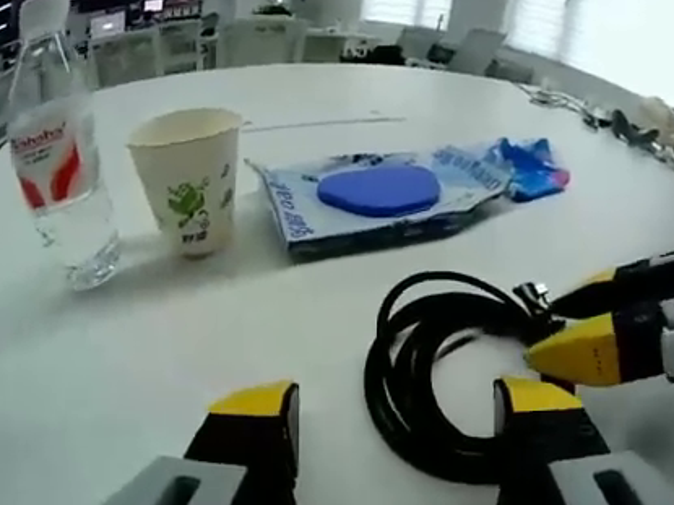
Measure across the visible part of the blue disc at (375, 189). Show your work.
Real size ≈ 10.5 cm
Edge pixels: (317, 189), (440, 189)
Apparent size = 440 - 317 = 123 px
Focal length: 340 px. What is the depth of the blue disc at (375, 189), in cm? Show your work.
Depth = focal length × real size / apparent size = 340 × 10.5 / 123 = 29.0 cm
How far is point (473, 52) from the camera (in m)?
1.929
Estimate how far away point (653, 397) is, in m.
0.151
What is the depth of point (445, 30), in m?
2.892
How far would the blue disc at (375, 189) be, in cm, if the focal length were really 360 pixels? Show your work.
Depth = focal length × real size / apparent size = 360 × 10.5 / 123 = 30.7 cm
